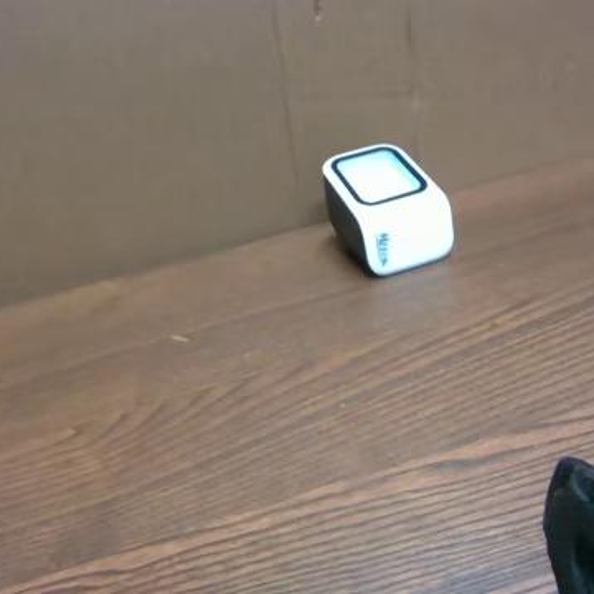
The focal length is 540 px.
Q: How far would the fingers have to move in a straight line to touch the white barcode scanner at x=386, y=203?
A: 0.432 m
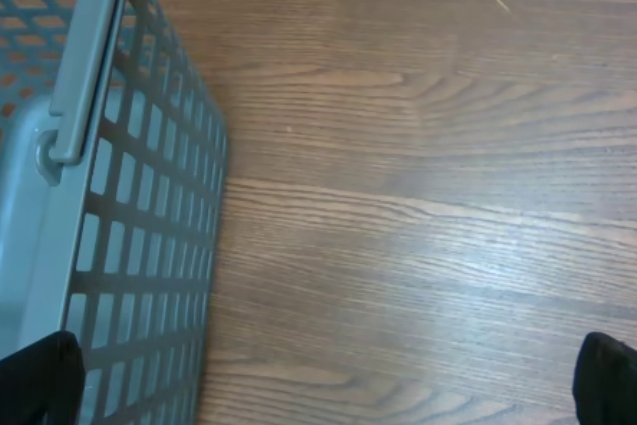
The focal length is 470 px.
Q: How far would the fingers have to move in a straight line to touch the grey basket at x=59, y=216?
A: 0.139 m
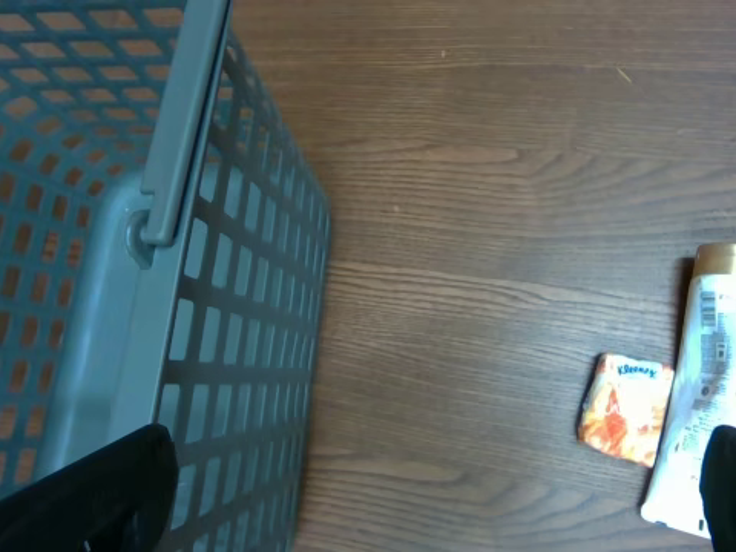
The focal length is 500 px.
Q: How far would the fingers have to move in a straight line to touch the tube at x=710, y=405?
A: 0.328 m
